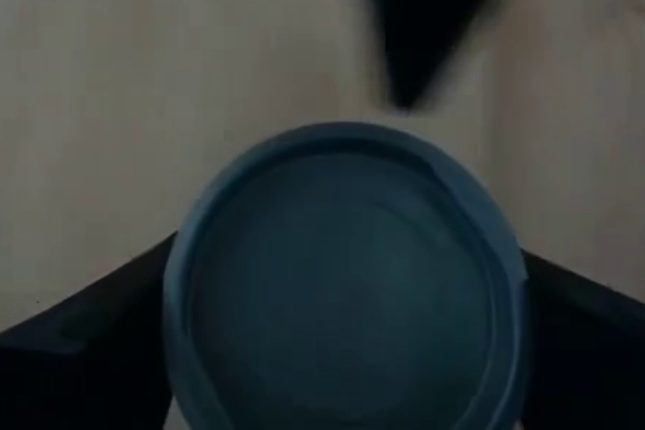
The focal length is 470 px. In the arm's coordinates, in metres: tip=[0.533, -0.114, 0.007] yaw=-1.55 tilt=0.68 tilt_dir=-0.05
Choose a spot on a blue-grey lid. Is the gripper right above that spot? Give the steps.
Blue-grey lid: pixel (345, 277)
Going straight down, the gripper lands at: (339, 256)
Error right in the picture ≈ -0.002 m
Error up in the picture ≈ -0.007 m
Picture right, in the arm's axes = (cos(yaw), sin(yaw)) = (cos(-1.55), sin(-1.55)) = (0.021, -1.000)
Picture up, in the arm's axes = (-sin(yaw), cos(yaw)) = (1.000, 0.021)
Move = error right × picture right + error up × picture up = -0.002 × (0.021, -1.000) + (-0.007) × (1.000, 0.021) = (-0.007, 0.002) m
New position = tip + move = (0.533, -0.114) + (-0.007, 0.002) = (0.526, -0.112) m
Distance to move = √((-0.007)² + 0.002²) = 0.007 m
Lined up (within 0.02 m)? 0.007 < 0.02, so yes
